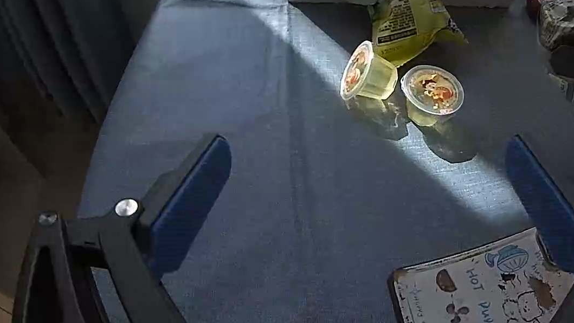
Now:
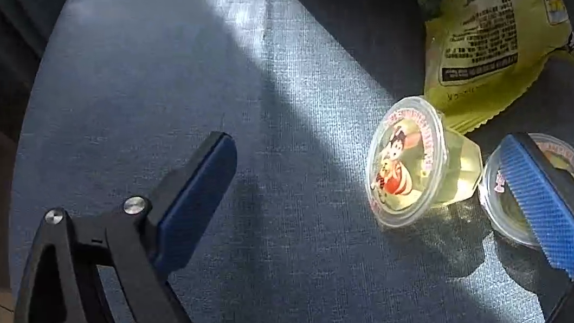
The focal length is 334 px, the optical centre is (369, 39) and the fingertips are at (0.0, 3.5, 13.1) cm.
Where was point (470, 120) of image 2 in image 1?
[394, 63]
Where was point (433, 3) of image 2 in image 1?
[376, 14]
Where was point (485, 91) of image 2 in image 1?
[402, 49]
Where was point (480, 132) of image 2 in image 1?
[401, 67]
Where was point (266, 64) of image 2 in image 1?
[289, 41]
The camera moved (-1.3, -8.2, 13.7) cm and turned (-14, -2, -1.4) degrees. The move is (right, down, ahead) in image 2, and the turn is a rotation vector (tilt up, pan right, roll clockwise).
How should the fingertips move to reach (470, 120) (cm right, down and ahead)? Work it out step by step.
Same point in image 1: (394, 63)
Lens distortion: small
With the camera's turn undone = (394, 63) rotated by (14, 2, 1.4) degrees = (407, -19)
Parallax in y = -19 − 120 = -139 px
Pixels from centre = -19 − 39 = -58 px
Depth = (focal length × move down − pixels from centre × move ahead) ÷ parallax = (334 × (-8.2) − (-58) × 13.7) ÷ (-139) = (-2738.8 − (-794.6)) ÷ (-139) = -1944.2 ÷ (-139) = 14.0 cm
Right of the camera ≈ 4.5 cm
Down from the camera ≈ 3.6 cm
From the fingertips = (right, down, depth) − fingertips = (4.5, 3.6, 14.0) − (0.0, 3.5, 13.1) = (4.5, 0.1, 0.9) cm
Between the fingers? maybe
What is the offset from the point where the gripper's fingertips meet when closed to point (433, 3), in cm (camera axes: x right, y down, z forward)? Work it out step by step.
Same point in image 1: (376, 14)
Lens distortion: small
With the camera's turn undone = (376, 14) rotated by (14, 2, 1.4) degrees = (390, -71)
Parallax in y = -71 − 3 = -74 px
Pixels from centre = -71 − 39 = -110 px
Depth = (focal length × move down − pixels from centre × move ahead) ÷ parallax = (334 × (-8.2) − (-110) × 13.7) ÷ (-74) = (-2738.8 − (-1507)) ÷ (-74) = -1231.8 ÷ (-74) = 16.6 cm
Right of the camera = (x − centre x) × depth ÷ focal length = (433 − 369) × 16.6 ÷ 334 = 3.2 cm
Down from the camera = (y − centre y) × depth ÷ focal length = (3 − 39) × 16.6 ÷ 334 = -1.8 cm
From the fingertips = (right, down, depth) − fingertips = (3.2, -1.8, 16.6) − (0.0, 3.5, 13.1) = (3.2, -5.3, 3.5) cm
Between the fingers? no
